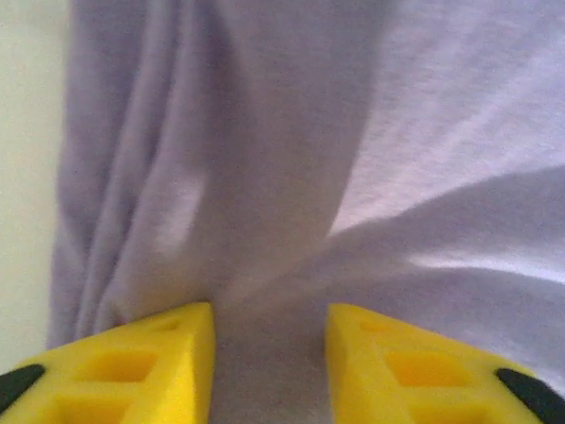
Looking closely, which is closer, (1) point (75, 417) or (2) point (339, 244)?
(1) point (75, 417)

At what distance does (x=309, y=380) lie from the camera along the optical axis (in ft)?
0.34

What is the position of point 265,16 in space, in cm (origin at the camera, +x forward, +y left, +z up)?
(7.9, 0.3, 3.8)

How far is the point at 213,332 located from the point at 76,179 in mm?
45

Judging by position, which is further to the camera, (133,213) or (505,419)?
(133,213)

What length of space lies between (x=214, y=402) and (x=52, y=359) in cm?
4.4

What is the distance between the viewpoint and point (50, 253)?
0.256 feet

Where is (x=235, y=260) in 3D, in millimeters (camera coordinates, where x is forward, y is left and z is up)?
(94, 11, -11)

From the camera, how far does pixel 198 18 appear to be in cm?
7.8

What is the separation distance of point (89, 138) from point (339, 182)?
51 mm

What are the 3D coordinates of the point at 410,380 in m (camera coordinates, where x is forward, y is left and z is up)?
(0.075, -0.022, -0.030)

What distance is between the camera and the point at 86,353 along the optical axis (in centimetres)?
7.0

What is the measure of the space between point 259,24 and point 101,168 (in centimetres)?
4.1

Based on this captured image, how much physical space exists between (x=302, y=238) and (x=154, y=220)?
3.3 cm

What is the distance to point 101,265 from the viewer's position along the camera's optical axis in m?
0.08

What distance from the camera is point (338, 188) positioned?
0.09 metres

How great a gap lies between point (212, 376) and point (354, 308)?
1.53 inches

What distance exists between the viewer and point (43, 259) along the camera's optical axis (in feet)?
0.26

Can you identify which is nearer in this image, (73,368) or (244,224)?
(73,368)

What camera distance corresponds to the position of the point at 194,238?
0.292 feet

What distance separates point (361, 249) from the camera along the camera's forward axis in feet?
0.32
